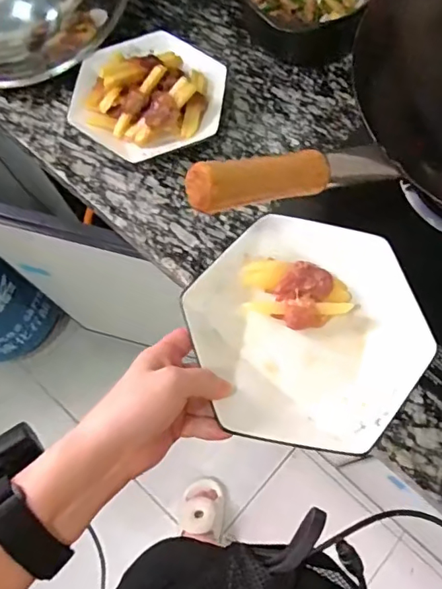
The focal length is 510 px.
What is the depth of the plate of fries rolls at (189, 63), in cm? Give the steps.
Edge pixels: (72, 97), (224, 97)
True span ~ 19.8 cm
Span in pixels = 224 - 72 = 152 px
Depth = focal length * true span / span in pixels = 510 * 19.8 / 152 = 66.4 cm
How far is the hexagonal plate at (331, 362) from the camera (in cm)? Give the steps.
Edge pixels: (189, 334), (433, 336)
True span ~ 20.5 cm
Span in pixels = sqrt((433 - 189)**2 + (336 - 334)**2) = 244 px
Depth = focal length * true span / span in pixels = 510 * 20.5 / 244 = 42.8 cm
